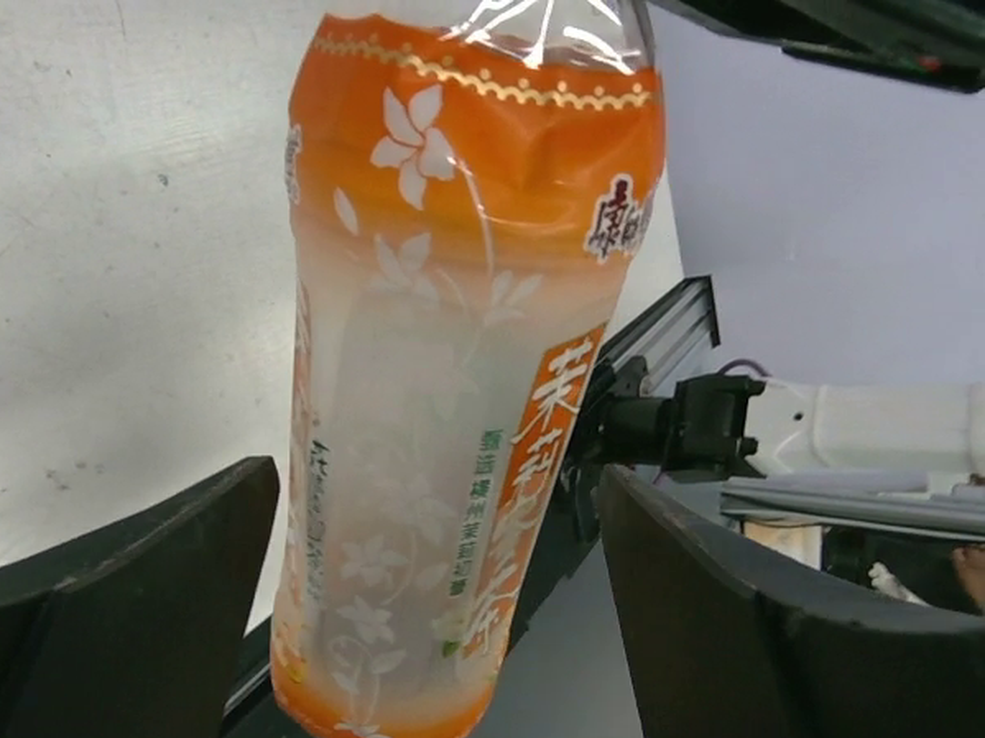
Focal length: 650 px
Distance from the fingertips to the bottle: 3 inches.
